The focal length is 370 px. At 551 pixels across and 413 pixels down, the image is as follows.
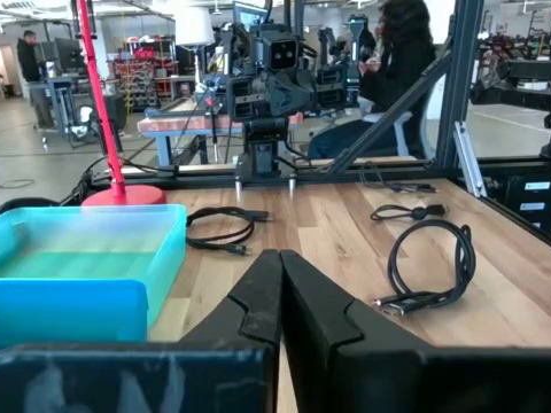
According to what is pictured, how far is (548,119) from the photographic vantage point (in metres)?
0.81

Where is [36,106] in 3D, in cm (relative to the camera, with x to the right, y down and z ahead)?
(-348.1, -146.3, 513.4)

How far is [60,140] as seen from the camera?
17.774ft

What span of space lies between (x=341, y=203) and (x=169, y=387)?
64.5 cm

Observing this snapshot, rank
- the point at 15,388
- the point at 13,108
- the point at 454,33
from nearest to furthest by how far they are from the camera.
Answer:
1. the point at 15,388
2. the point at 454,33
3. the point at 13,108

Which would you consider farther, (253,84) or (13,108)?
(13,108)

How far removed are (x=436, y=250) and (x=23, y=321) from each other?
18.93 inches

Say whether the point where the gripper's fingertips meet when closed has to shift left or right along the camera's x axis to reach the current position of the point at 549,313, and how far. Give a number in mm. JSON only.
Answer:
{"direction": "right", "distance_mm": 264}

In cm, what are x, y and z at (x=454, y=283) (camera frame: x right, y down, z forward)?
(19.9, 8.7, 43.0)

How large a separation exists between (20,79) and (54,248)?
224.65 inches

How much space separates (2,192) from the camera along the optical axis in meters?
3.64

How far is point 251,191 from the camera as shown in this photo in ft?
2.46

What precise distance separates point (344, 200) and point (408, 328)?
13.73 inches

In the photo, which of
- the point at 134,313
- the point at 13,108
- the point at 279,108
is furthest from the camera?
the point at 13,108

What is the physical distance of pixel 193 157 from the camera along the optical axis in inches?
82.19

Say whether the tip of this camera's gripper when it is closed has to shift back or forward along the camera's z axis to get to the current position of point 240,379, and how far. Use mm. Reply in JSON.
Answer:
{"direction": "back", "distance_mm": 75}

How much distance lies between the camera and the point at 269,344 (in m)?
0.06

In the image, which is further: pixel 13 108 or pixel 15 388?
pixel 13 108

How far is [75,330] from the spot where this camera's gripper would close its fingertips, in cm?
30.3

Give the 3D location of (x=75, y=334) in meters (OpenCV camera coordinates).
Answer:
(-0.186, 0.119, 0.329)

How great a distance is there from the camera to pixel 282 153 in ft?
2.62

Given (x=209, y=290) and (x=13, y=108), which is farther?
(x=13, y=108)

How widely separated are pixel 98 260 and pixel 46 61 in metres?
5.68

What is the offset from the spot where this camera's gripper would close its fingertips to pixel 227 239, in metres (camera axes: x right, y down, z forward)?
(-0.073, 0.029, 0.440)

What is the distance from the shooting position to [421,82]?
71.6 centimetres

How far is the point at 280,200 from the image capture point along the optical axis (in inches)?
27.37

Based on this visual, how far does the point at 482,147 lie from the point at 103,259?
3.60 meters
